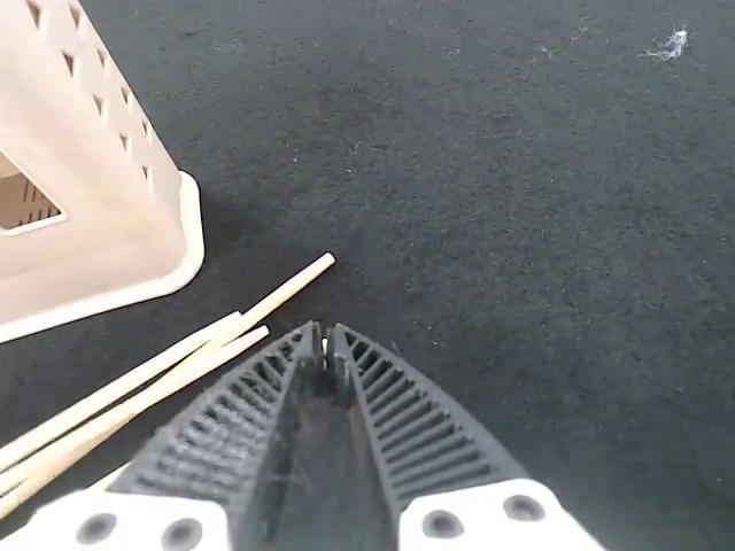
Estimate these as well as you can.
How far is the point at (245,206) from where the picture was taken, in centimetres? About 23.9 cm
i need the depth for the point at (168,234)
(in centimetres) About 20.7 cm
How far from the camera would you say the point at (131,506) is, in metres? About 0.076 m
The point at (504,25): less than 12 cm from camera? No
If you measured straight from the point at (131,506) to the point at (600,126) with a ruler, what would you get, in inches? About 8.9 in
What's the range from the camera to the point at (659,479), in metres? About 0.155 m
